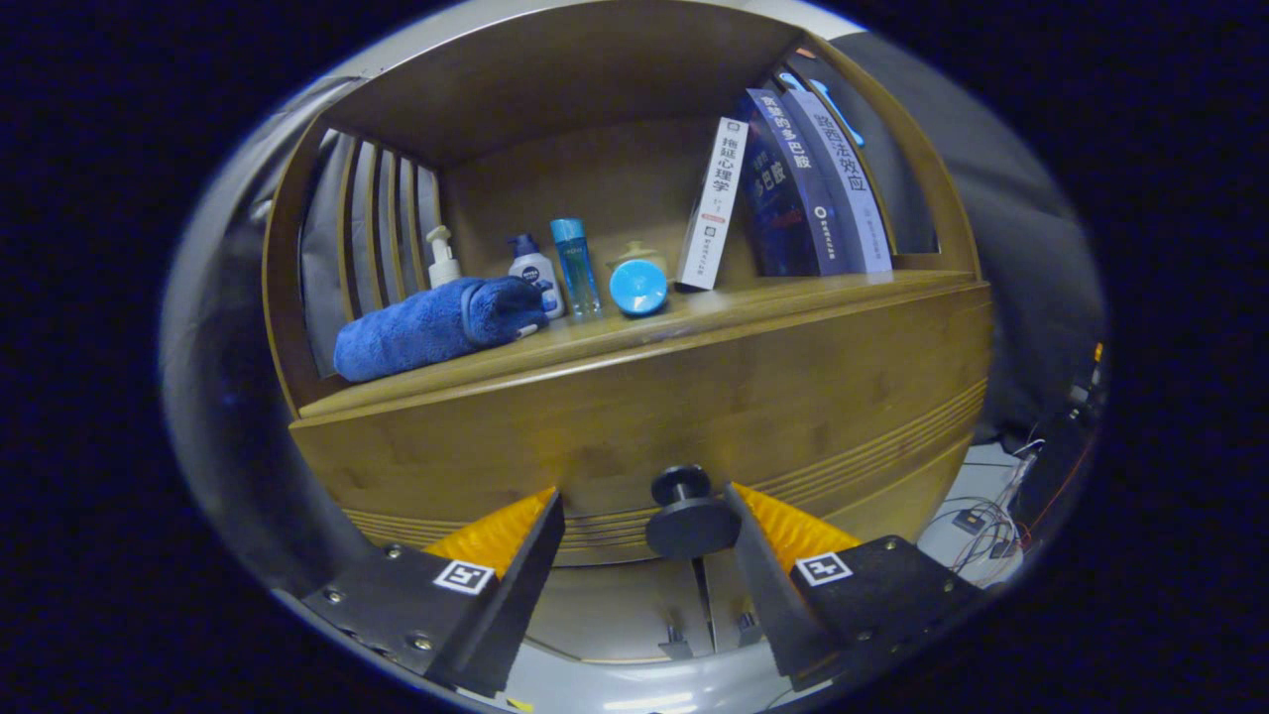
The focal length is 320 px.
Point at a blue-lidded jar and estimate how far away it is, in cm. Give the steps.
Pixel: (637, 285)
Edges: (612, 300), (666, 275)
Span in pixels = sqrt((666 - 612)^2 + (300 - 275)^2) = 60 px
Real span: about 3.2 cm
Distance from the camera = focal length * real span / span in pixels = 320 * 3.2 / 60 = 17.1 cm
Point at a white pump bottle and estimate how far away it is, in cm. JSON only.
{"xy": [442, 259], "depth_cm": 35.0}
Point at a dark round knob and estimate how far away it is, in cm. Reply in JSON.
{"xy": [689, 514], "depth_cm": 11.5}
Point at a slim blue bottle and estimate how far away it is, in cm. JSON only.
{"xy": [576, 267], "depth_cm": 38.6}
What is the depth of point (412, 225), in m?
0.32
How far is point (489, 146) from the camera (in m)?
0.37
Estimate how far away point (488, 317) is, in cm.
19.2
